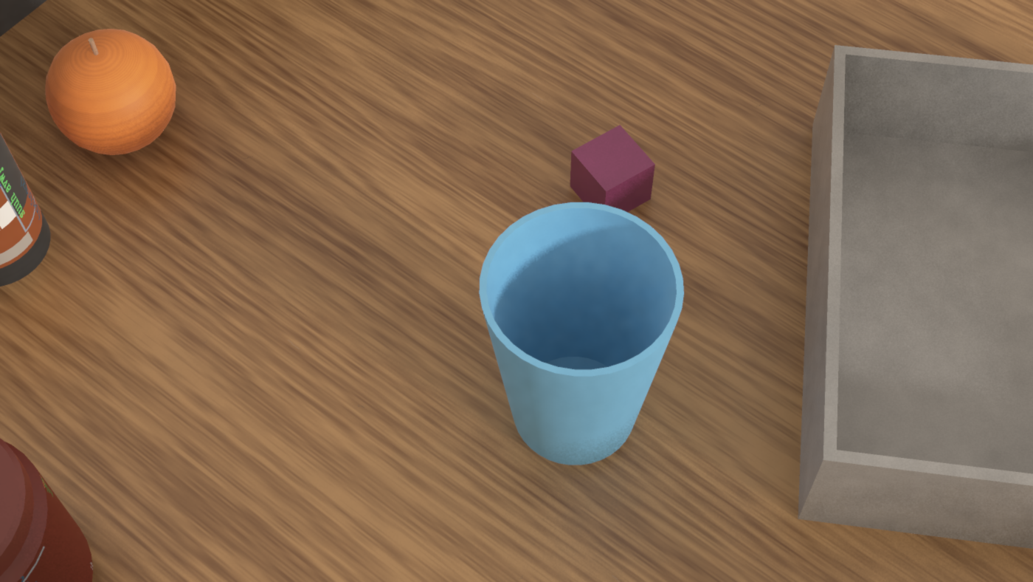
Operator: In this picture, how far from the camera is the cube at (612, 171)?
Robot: Around 70.6 cm.
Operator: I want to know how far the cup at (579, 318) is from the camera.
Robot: Around 65.6 cm.
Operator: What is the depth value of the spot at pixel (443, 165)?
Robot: Around 74.7 cm.
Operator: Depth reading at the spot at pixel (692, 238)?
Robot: Around 72.1 cm.
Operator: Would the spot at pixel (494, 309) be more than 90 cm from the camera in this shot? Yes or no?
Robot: No.
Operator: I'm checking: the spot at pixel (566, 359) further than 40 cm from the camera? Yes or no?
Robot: Yes.
